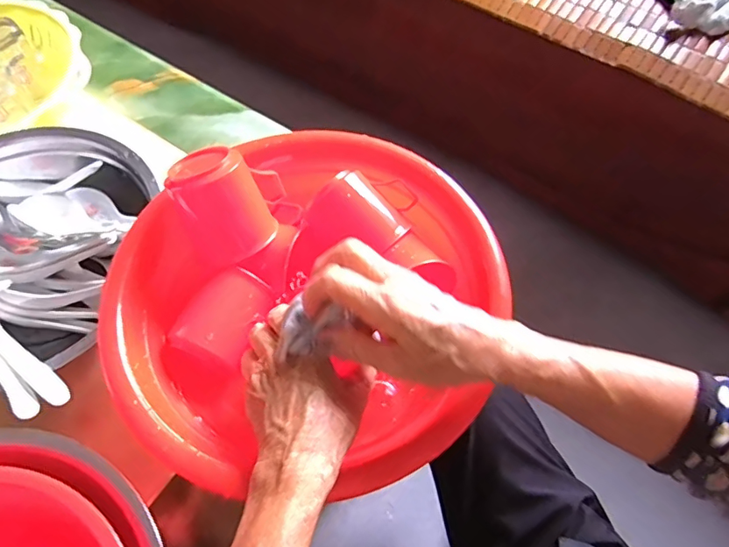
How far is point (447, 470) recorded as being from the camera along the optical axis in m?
0.523

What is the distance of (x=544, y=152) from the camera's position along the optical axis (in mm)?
945

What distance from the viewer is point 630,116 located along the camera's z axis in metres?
0.780

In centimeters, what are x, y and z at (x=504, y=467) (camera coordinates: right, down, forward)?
(13.4, 18.6, 48.2)

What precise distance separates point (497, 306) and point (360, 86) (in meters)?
0.808

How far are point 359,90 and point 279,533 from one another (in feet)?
3.176

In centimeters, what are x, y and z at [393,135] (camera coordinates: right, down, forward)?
(6.6, -30.8, 112.3)

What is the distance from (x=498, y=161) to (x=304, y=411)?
84.8 centimetres

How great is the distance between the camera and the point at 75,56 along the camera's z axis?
557 millimetres

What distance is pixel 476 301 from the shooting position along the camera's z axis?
0.398 m

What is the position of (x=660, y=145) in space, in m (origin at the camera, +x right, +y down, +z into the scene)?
(0.463, -0.199, 0.787)

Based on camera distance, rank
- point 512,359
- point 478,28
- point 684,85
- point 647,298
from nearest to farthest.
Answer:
point 512,359, point 684,85, point 478,28, point 647,298

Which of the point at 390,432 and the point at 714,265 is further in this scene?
the point at 714,265

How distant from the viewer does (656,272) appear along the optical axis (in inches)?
38.17

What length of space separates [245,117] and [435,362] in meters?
0.429

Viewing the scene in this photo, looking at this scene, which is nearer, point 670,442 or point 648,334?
point 670,442

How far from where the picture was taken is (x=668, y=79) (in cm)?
70.1

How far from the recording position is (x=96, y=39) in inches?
26.00

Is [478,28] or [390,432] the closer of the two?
[390,432]

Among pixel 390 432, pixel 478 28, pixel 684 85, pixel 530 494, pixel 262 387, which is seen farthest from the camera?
pixel 478 28

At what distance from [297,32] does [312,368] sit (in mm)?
873

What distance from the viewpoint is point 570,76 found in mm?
793

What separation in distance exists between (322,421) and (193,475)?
0.324 ft
